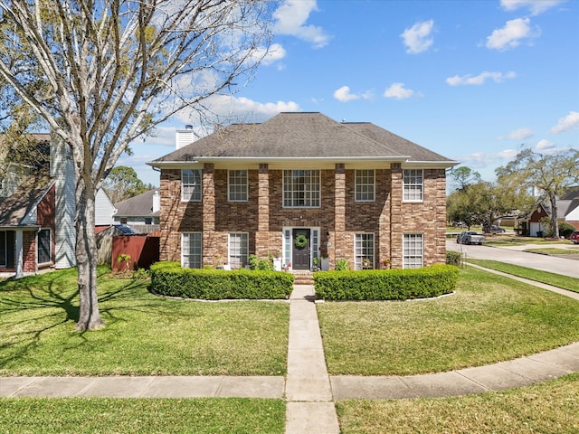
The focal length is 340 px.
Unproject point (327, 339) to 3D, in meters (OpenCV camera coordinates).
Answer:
(1.00, 3.27, 9.02)

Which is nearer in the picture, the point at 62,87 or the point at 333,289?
the point at 62,87

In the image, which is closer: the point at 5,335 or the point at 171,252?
the point at 5,335

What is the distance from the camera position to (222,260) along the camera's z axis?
17.5 m

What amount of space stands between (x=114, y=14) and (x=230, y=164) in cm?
939

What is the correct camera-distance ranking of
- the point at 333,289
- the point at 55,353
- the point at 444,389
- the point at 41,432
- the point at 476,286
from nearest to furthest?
the point at 41,432
the point at 444,389
the point at 55,353
the point at 333,289
the point at 476,286

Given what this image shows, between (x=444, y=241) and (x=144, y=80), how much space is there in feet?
50.1

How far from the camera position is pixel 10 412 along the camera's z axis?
555cm

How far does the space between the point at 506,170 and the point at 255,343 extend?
53.2 metres

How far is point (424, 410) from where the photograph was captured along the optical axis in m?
5.57

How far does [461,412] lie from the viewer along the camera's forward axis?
5.49 meters

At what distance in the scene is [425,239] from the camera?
56.6ft

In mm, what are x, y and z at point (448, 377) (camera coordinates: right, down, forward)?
(3210, 3246, 6832)

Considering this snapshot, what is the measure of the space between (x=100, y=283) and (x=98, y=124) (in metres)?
10.00

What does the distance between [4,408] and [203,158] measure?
450 inches

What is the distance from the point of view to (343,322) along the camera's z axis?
10.4 meters

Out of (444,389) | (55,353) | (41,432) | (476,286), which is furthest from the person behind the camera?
(476,286)

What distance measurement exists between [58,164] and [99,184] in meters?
13.7

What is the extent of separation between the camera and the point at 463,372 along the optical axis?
7.02m

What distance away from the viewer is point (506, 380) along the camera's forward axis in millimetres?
6695

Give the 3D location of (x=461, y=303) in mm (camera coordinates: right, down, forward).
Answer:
(6315, 3166, 12383)

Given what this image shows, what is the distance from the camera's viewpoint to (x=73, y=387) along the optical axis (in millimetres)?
6488

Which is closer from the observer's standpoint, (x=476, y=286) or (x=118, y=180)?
(x=476, y=286)
